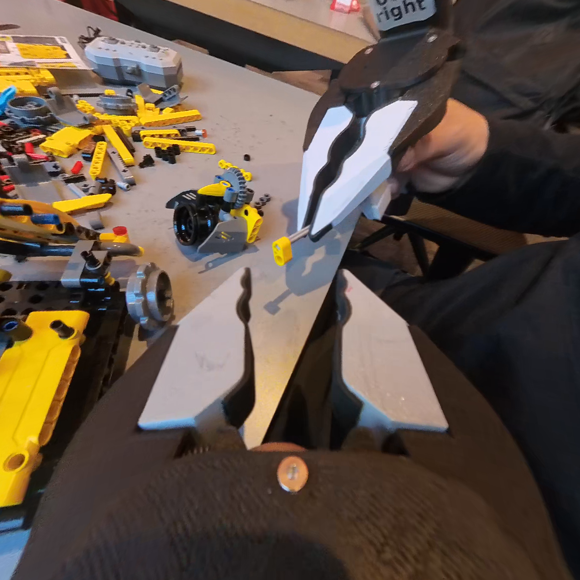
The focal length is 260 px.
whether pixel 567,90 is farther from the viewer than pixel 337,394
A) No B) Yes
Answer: B
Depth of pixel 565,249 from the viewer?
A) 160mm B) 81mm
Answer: A
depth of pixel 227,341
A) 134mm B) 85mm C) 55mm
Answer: B
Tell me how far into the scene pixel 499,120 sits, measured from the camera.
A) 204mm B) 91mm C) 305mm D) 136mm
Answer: A
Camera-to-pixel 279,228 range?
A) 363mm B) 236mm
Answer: B
